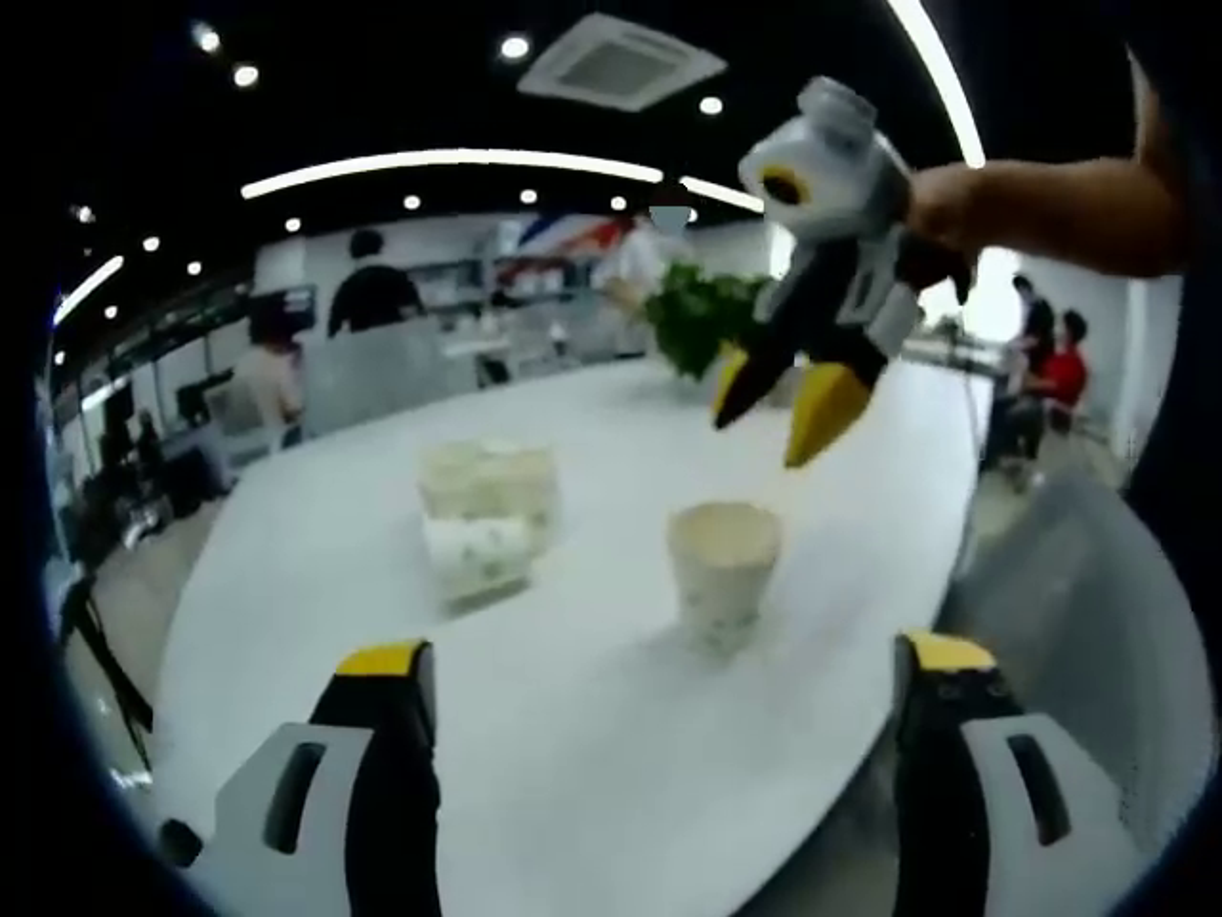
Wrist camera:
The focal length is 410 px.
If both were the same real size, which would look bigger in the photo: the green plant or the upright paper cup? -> The upright paper cup.
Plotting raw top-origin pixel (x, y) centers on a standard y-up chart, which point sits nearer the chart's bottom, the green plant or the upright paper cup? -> The green plant.
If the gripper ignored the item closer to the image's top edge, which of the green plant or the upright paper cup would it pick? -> The upright paper cup.
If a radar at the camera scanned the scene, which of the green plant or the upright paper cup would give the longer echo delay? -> The green plant.
